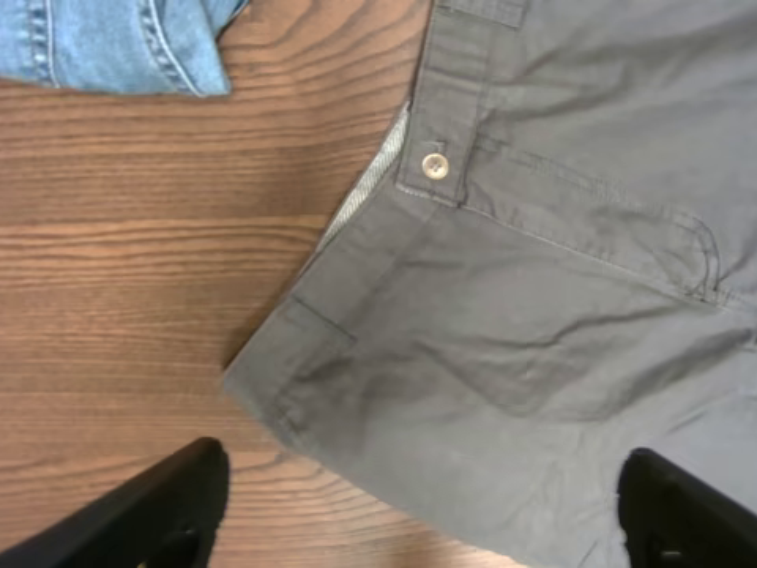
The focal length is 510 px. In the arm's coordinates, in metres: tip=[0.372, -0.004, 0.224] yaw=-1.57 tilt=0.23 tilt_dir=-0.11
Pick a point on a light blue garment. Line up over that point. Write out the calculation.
Light blue garment: pixel (119, 46)
Spot straight below the gripper: (416, 253)
Error right in the image ≈ -0.151 m
Error up in the image ≈ 0.111 m
Image right, in the arm's axes = (cos(yaw), sin(yaw)) = (cos(-1.57), sin(-1.57)) = (0.001, -1.000)
Image up, in the arm's axes = (-sin(yaw), cos(yaw)) = (1.000, 0.001)
Move = error right · image right + error up · image up = -0.151 · (0.001, -1.000) + 0.111 · (1.000, 0.001) = (0.111, 0.151) m
Goal = tip + move = (0.372, -0.004) + (0.111, 0.151) = (0.483, 0.147) m
Distance to move = √(0.111² + 0.151²) = 0.187 m
Lined up before moving (within 0.02 m)? 0.187 ≥ 0.02, so no
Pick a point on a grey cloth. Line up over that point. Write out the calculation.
Grey cloth: pixel (644, 286)
Spot straight below the gripper: (416, 253)
Error right in the image ≈ 0.148 m
Error up in the image ≈ -0.019 m
Image right, in the arm's axes = (cos(yaw), sin(yaw)) = (cos(-1.57), sin(-1.57)) = (0.001, -1.000)
Image up, in the arm's axes = (-sin(yaw), cos(yaw)) = (1.000, 0.001)
Move = error right · image right + error up · image up = 0.148 · (0.001, -1.000) + (-0.019) · (1.000, 0.001) = (-0.019, -0.148) m
Goal = tip + move = (0.372, -0.004) + (-0.019, -0.148) = (0.353, -0.152) m
Distance to move = √((-0.019)² + (-0.148)²) = 0.149 m
Lined up before moving (within 0.02 m)? 0.149 ≥ 0.02, so no
